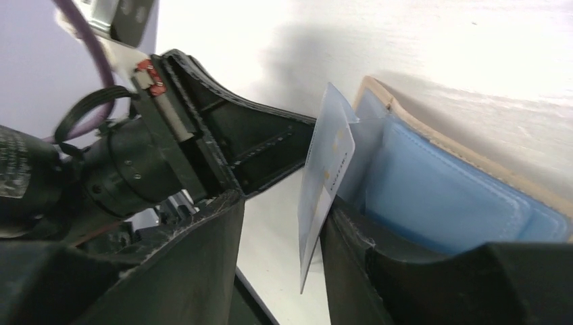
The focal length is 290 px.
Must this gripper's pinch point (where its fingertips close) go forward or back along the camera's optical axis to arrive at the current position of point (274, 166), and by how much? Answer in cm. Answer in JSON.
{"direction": "forward", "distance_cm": 4.5}

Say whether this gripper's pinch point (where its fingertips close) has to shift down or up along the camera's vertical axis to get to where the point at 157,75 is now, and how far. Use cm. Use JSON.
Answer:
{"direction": "up", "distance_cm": 6.6}

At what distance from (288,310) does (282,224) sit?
8.0cm

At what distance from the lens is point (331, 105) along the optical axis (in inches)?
5.86

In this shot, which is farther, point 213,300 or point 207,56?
point 207,56

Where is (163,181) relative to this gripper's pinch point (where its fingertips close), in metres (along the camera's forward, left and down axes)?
(0.036, 0.074, -0.006)

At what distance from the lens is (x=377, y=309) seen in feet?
0.200

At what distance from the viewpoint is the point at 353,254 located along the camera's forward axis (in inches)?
3.11

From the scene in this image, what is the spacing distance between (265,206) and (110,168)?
0.149 m

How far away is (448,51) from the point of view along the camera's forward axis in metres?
0.154

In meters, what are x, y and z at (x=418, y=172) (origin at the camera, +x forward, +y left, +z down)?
(0.116, -0.054, 0.004)

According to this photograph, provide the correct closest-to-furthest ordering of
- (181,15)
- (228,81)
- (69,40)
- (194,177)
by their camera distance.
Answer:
(194,177), (228,81), (181,15), (69,40)

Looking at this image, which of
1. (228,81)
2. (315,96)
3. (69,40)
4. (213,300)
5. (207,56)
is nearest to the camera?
(213,300)

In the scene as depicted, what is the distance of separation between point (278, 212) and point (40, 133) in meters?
0.539

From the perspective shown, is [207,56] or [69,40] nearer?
[207,56]

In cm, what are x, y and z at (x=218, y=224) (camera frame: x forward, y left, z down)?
(9.9, 2.2, 2.1)

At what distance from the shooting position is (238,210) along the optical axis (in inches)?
5.53

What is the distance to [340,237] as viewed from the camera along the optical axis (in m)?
0.097

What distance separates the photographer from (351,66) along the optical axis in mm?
203

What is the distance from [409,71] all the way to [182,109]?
0.135 metres

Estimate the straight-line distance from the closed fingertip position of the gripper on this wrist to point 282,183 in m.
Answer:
0.119

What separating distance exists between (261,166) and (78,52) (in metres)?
0.544

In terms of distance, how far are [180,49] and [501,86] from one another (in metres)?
0.430

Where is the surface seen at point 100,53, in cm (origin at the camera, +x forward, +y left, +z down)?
(14.9, 9.5, -5.5)

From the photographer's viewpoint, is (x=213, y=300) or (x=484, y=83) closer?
(x=213, y=300)

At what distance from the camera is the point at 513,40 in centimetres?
13.3

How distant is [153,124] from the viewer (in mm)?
163
